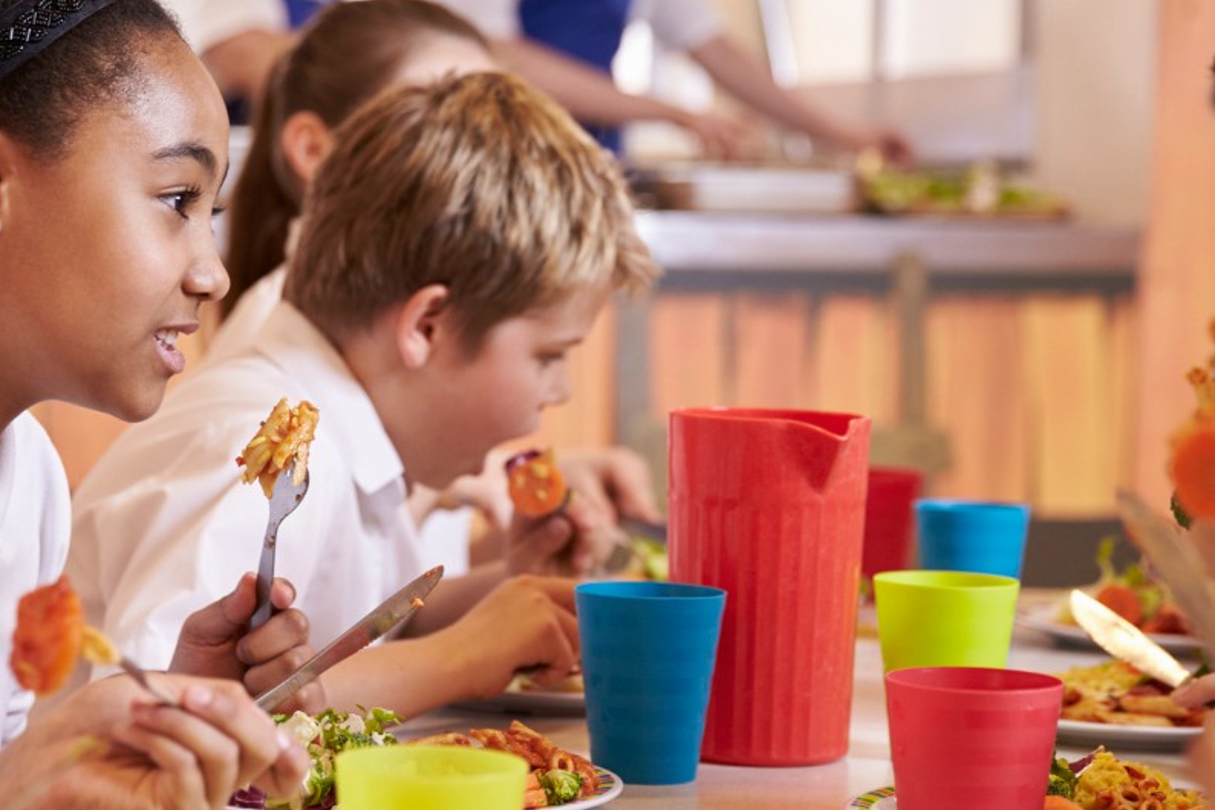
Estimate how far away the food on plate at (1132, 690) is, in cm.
172.3
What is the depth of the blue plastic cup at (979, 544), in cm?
212.1
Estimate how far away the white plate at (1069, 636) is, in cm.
218.0
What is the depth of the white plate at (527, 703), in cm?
181.3
